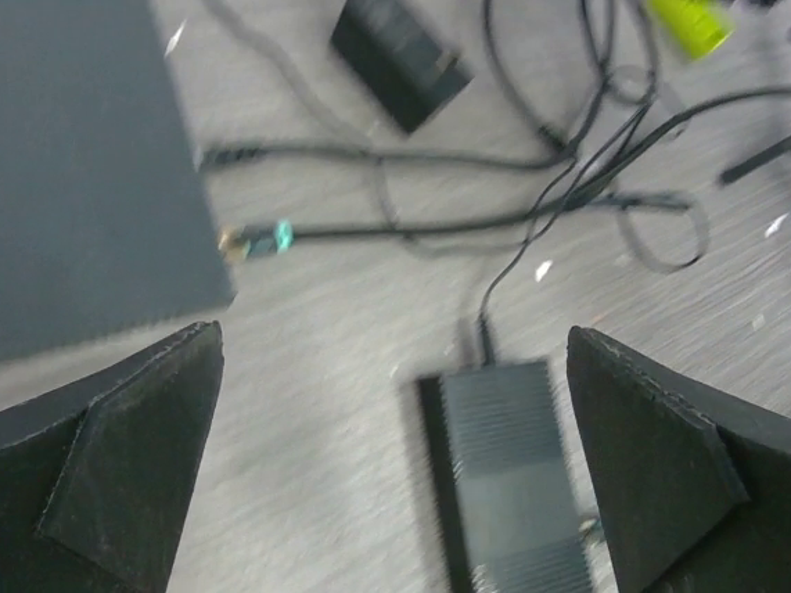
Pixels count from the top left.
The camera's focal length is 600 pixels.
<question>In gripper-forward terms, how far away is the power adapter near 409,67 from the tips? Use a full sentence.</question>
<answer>Counting only the direction the gripper points, the power adapter near 409,67 is ahead of the jaw tips by 7.6in.</answer>
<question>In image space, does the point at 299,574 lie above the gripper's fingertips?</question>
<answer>No.</answer>
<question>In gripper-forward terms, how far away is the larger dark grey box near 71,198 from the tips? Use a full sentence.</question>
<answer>Counting only the direction the gripper points, the larger dark grey box near 71,198 is ahead of the jaw tips by 3.7in.</answer>
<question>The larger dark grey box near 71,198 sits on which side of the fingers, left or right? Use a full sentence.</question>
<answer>The larger dark grey box near 71,198 lies to the gripper's left.</answer>
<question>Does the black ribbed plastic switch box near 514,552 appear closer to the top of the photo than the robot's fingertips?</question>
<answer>No.</answer>
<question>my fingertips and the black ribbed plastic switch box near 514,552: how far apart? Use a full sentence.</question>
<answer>The gap between the jaw tips and the black ribbed plastic switch box near 514,552 is about 7.1in.</answer>
